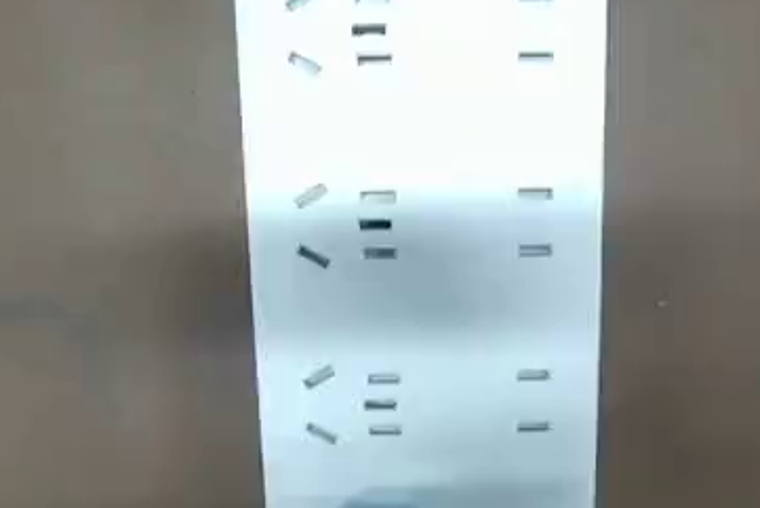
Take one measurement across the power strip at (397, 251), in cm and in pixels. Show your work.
True span ≈ 7.7 cm
Opposite edges: (251, 251), (598, 251)
Span in pixels = 598 - 251 = 347 px
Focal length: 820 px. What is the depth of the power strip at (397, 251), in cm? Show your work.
Distance = focal length · true span / span in pixels = 820 · 7.7 / 347 = 18.2 cm
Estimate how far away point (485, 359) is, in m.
0.187
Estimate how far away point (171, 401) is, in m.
0.210
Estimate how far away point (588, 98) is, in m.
0.175
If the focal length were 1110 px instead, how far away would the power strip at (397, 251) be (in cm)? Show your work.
Distance = focal length · true span / span in pixels = 1110 · 7.7 / 347 = 24.6 cm
